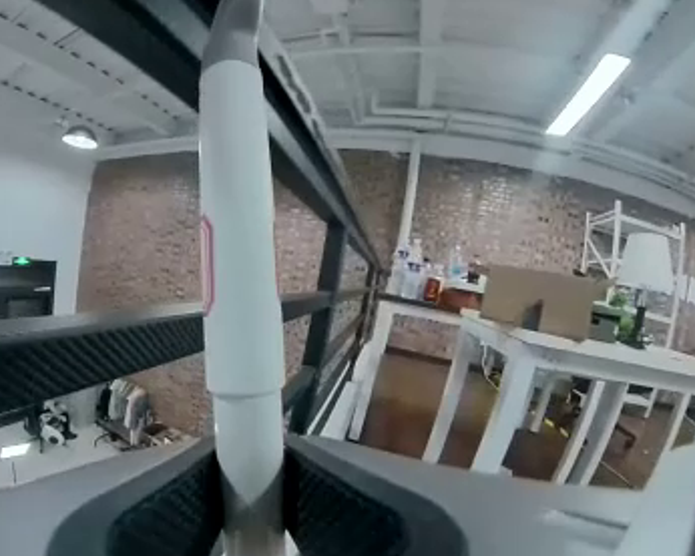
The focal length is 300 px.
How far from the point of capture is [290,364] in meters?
3.885

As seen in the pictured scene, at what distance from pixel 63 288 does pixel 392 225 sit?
5879 millimetres

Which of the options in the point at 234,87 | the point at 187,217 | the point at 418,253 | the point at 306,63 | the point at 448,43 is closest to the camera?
the point at 234,87

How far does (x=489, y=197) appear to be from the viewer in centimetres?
360.7

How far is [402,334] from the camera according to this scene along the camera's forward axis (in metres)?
3.694

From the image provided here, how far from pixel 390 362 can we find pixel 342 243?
2827 millimetres

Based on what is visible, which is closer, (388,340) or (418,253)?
(418,253)

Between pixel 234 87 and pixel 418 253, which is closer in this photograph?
pixel 234 87

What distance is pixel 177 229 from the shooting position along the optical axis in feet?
13.530

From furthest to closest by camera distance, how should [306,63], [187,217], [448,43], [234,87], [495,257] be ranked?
[187,217], [495,257], [306,63], [448,43], [234,87]

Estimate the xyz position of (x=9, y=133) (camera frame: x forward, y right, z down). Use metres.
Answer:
(2.503, -4.891, -2.418)

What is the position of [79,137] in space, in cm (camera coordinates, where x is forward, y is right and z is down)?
(284.4, -345.1, -203.7)

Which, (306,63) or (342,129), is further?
(342,129)

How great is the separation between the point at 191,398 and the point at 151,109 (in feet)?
15.170

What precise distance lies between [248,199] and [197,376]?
4709 millimetres

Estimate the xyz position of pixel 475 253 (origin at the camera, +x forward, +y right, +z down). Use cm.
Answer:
(361.7, 147.4, -27.5)

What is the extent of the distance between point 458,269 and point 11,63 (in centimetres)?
549.4

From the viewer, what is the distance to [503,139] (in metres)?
3.501

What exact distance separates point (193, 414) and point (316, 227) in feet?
11.053

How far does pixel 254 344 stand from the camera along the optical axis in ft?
0.281

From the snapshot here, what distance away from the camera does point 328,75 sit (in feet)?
10.432

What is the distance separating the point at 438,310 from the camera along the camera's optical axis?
1.365 m

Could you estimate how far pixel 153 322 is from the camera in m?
0.143
